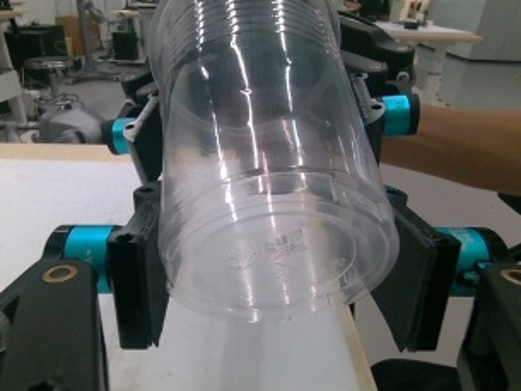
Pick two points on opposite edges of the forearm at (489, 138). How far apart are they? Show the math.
Physical span ≈ 6.2 cm
Edge pixels: (487, 188), (491, 111)
Span in pixels = √((491 - 487)² + (188 - 111)²) = 77 px
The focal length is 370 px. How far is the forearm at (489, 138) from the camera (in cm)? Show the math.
Depth = focal length · physical span / span in pixels = 370 · 6.2 / 77 = 29.8 cm
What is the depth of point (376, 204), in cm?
8.2
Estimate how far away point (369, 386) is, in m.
0.24
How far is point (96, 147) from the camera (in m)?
0.62
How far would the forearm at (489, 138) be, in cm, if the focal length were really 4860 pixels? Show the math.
Depth = focal length · physical span / span in pixels = 4860 · 6.2 / 77 = 391.3 cm
